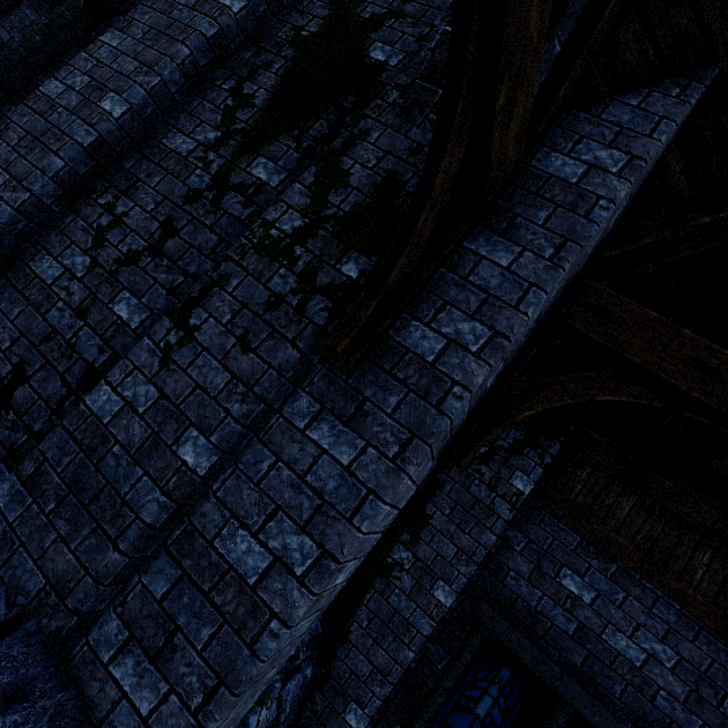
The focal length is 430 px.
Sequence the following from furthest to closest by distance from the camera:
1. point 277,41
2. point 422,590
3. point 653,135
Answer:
1. point 422,590
2. point 277,41
3. point 653,135

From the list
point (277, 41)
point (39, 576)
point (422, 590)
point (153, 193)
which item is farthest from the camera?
point (422, 590)

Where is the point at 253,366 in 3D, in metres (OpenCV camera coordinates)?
(-0.67, 0.02, 2.64)

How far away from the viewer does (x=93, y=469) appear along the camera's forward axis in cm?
259

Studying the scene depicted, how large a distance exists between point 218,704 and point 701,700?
485 centimetres

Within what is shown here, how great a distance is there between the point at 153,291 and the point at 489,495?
13.1 feet

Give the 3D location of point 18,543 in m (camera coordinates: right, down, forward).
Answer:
(-1.96, 1.02, 2.51)

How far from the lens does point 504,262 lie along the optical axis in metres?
2.57

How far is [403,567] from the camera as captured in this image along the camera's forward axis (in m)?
4.82

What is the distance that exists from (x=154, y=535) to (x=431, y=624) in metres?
3.37

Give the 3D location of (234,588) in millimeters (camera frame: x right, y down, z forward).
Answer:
(-653, 1136, 2214)

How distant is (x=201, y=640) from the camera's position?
216 cm

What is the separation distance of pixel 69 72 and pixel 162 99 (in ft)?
3.09

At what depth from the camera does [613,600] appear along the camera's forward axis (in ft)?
15.1

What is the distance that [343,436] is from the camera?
2383 millimetres

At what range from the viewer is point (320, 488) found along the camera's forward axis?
2.31 m

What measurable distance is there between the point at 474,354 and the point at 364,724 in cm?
427

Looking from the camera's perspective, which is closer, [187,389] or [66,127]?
[187,389]

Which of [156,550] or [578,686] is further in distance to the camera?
[578,686]

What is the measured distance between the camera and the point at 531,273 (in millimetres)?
2516

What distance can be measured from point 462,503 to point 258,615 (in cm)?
327

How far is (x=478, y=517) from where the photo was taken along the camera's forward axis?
486 centimetres

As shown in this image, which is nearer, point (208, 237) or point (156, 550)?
point (156, 550)
